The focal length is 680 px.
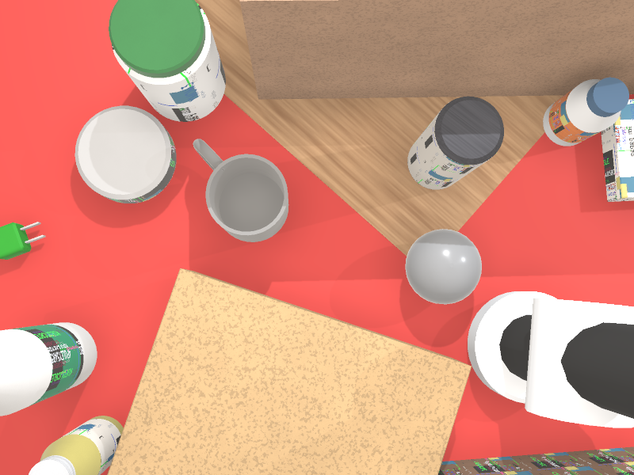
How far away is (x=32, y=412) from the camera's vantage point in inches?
24.35

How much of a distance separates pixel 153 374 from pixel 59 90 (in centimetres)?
28.7

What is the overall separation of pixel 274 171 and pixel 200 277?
10.8 cm

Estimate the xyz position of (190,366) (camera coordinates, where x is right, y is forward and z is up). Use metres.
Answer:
(-0.102, 0.551, -0.104)

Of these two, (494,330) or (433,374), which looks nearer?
(433,374)

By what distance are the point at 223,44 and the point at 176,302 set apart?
0.840 feet

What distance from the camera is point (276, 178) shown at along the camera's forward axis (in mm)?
607

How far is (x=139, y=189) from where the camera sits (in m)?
0.602

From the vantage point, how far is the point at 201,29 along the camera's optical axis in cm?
50.8

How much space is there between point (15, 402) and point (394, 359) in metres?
0.284

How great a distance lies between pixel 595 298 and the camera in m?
0.643

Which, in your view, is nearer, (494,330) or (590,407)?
(590,407)

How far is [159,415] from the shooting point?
547 mm

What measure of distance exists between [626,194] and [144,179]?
1.423ft

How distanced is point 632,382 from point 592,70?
0.998 feet

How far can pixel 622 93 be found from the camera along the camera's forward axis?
22.15 inches

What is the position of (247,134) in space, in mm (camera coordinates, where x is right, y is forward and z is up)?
(-65, 645, 97)

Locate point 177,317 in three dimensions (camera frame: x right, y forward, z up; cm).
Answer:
(-11.3, 55.4, -6.4)

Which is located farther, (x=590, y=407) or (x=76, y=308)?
(x=76, y=308)

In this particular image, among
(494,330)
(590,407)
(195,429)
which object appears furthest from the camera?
(494,330)

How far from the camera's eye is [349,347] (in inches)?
21.89

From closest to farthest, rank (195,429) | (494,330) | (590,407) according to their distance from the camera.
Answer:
(590,407) < (195,429) < (494,330)

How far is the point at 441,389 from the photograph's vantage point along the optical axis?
21.88 inches
